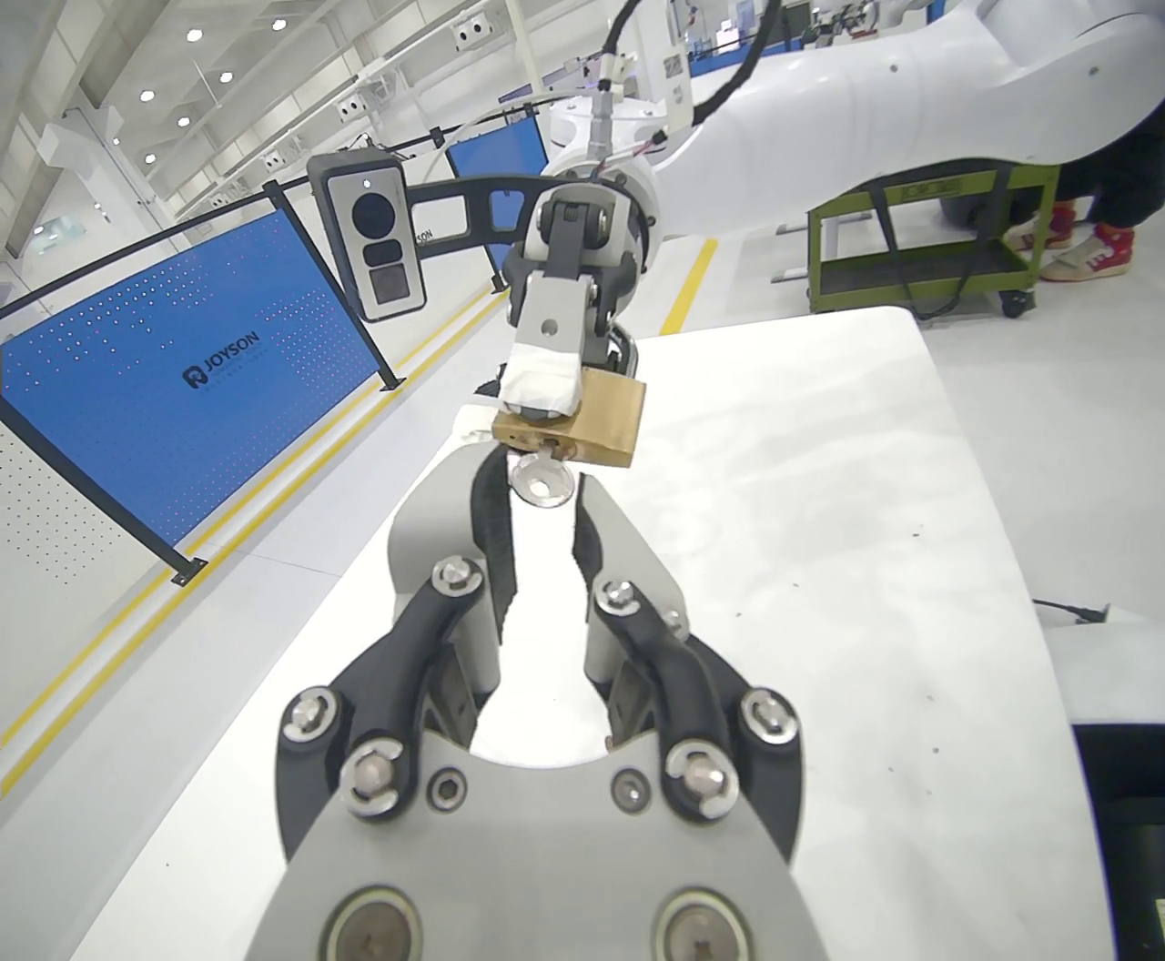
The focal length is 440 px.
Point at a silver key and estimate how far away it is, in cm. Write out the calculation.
Position in the image: (541, 483)
Edges: (521, 460), (564, 504)
Size in pixels = √((564 - 521)² + (504 - 460)²) = 62 px
Actual size ≈ 1.8 cm
Distance from the camera = focal length × actual size / size in pixels = 440 × 1.8 / 62 = 12.8 cm
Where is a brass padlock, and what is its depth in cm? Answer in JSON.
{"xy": [584, 422], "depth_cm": 13.2}
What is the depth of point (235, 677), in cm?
129.6
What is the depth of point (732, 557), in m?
0.349
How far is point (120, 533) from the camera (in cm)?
157.9
